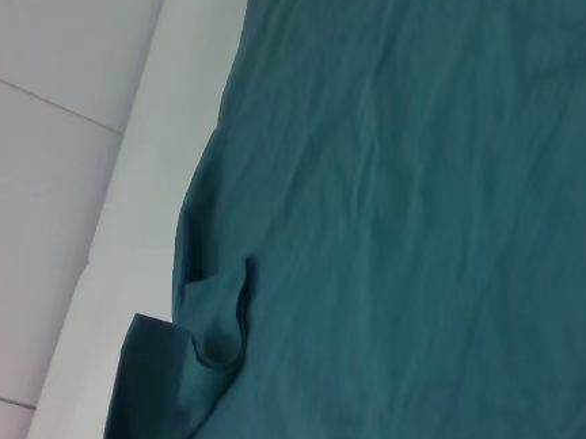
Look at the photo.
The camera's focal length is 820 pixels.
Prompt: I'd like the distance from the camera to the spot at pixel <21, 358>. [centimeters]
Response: 103.8 cm

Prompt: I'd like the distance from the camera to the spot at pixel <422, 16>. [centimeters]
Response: 52.2 cm

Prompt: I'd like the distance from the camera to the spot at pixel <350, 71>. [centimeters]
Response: 58.4 cm

